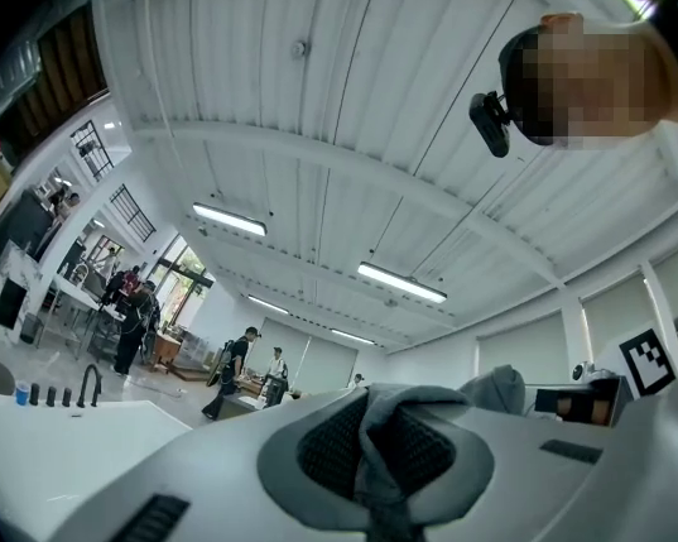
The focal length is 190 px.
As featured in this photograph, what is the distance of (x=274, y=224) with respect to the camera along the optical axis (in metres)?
2.697

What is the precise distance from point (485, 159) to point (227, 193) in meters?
2.949

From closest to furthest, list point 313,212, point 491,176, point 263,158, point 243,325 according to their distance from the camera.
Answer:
1. point 491,176
2. point 263,158
3. point 313,212
4. point 243,325

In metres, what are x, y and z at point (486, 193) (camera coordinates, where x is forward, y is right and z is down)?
(1.157, 1.087, -0.623)

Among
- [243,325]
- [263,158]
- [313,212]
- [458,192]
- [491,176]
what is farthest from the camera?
[243,325]

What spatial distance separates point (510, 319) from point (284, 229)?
140.73 inches

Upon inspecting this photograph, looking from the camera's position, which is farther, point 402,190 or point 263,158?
point 263,158

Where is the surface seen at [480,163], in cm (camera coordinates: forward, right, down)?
(115.7, 105.1, -87.5)

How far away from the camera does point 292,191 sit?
83.39 inches

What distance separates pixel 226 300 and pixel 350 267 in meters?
4.215

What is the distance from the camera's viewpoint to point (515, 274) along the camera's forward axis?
5.775 ft

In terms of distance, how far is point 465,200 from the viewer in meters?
1.449

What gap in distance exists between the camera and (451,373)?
2.794m

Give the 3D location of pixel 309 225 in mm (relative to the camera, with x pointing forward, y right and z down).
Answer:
(2475, -377, -586)

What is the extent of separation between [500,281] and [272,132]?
3025 mm

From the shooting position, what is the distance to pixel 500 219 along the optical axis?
1.405m

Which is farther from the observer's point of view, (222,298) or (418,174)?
(222,298)

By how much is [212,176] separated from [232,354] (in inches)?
107.67

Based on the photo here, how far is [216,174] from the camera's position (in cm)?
224.5

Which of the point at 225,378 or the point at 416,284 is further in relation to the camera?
the point at 225,378

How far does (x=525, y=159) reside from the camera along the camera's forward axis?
36.56 inches

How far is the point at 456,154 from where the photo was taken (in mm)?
1205

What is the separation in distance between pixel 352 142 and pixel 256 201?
5.006 ft
